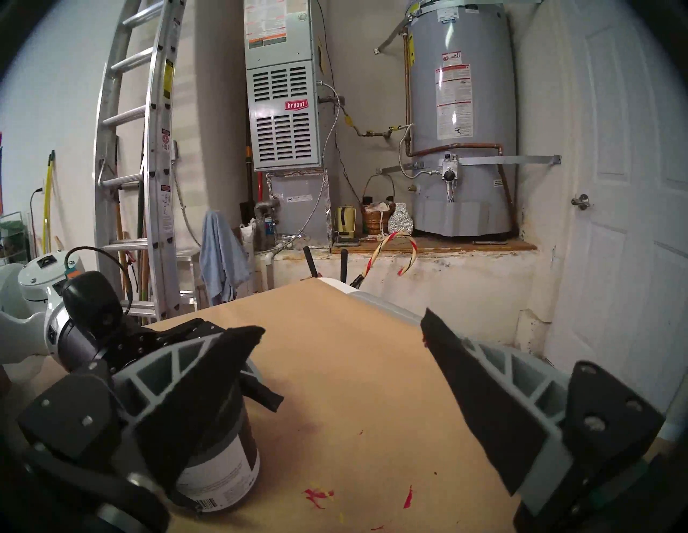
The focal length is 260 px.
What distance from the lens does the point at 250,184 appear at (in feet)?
5.78

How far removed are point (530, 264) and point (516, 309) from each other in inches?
10.88

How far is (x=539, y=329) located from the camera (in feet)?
4.19

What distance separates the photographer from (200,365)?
7.9 cm

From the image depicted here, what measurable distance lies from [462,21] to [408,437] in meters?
1.77

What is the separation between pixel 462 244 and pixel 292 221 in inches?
38.70

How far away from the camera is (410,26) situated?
1.33 meters

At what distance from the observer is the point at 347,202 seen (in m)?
1.92

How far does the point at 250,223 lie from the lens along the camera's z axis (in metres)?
1.51

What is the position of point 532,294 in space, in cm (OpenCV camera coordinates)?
(107.8, 18.9, 134.9)

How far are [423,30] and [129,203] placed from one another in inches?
77.84

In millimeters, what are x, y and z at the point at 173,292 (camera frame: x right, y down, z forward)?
(-767, 150, 1136)

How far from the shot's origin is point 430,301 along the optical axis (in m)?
1.40

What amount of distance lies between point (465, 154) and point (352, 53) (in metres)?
1.20

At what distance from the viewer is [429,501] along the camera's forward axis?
0.14 metres

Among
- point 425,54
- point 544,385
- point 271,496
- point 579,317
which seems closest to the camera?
point 544,385

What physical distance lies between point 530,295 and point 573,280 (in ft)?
1.05

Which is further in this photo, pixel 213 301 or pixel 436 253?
pixel 436 253

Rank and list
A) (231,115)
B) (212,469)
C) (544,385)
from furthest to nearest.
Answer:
(231,115) → (212,469) → (544,385)

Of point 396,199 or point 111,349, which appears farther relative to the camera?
point 396,199

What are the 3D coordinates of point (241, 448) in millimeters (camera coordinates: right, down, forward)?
(-60, 114, 142)

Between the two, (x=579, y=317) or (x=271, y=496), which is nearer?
(x=271, y=496)

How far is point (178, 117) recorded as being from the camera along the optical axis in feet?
4.12
